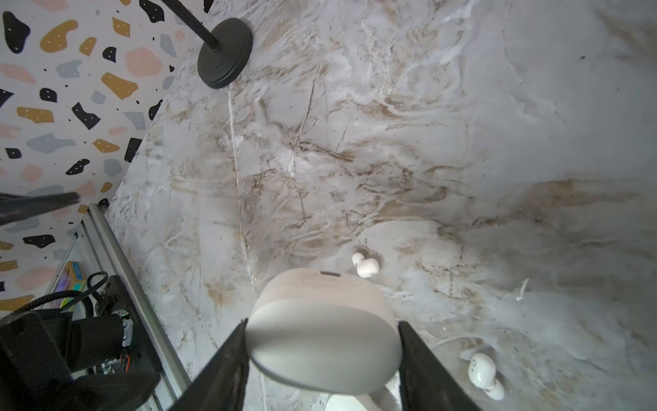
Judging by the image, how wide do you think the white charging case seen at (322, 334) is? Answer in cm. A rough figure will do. roughly 6 centimeters
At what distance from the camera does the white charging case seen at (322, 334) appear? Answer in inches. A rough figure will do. roughly 3 inches
